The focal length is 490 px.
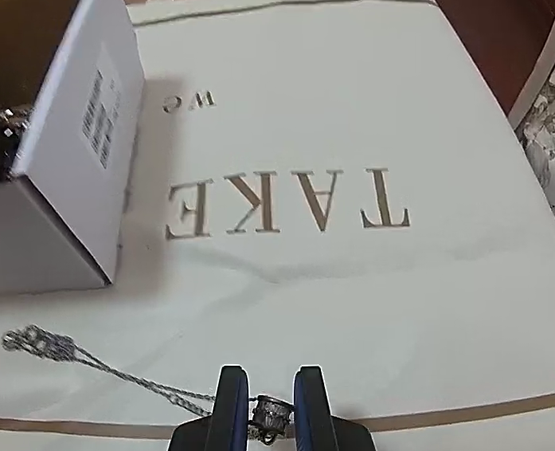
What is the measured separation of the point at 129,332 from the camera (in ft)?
0.561

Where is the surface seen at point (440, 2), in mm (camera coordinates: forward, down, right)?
(957, -490, 356)

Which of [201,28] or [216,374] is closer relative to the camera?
[216,374]

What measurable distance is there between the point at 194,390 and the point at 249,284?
4.3 cm

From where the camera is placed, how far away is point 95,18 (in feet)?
0.557

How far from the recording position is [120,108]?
0.198m

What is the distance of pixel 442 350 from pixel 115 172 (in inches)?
5.53

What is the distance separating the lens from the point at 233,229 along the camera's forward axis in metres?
0.189

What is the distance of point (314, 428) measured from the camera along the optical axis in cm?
8.8

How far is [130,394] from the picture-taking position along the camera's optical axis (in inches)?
6.27

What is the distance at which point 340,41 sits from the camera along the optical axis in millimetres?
242

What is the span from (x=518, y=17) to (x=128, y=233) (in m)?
1.061

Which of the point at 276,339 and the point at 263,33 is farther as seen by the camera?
the point at 263,33

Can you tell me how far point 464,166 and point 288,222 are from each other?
0.079m

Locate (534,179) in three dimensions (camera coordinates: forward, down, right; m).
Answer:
(0.196, -0.022, 0.114)

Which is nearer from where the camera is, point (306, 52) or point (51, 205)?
point (51, 205)

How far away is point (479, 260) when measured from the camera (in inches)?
6.87

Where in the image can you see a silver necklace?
[83,354]
